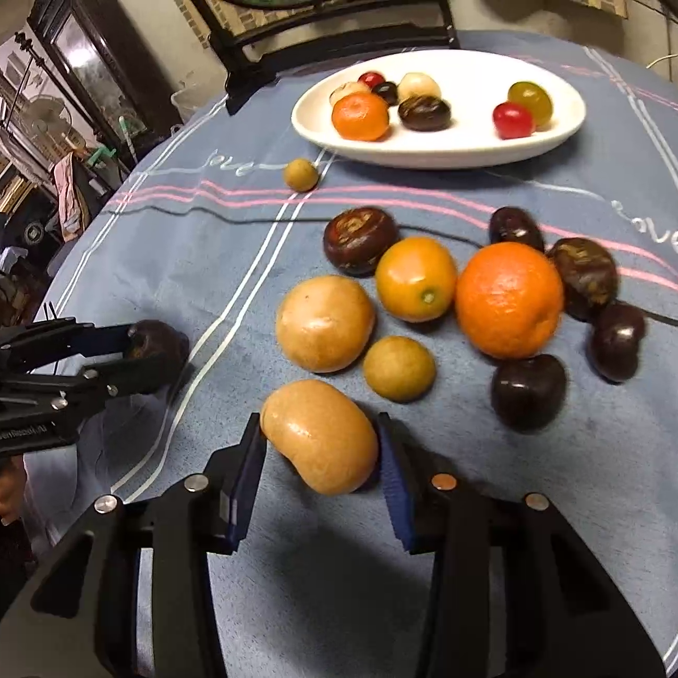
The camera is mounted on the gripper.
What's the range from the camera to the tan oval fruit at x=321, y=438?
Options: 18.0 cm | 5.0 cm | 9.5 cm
9.5 cm
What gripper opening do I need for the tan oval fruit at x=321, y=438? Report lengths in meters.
0.029 m.
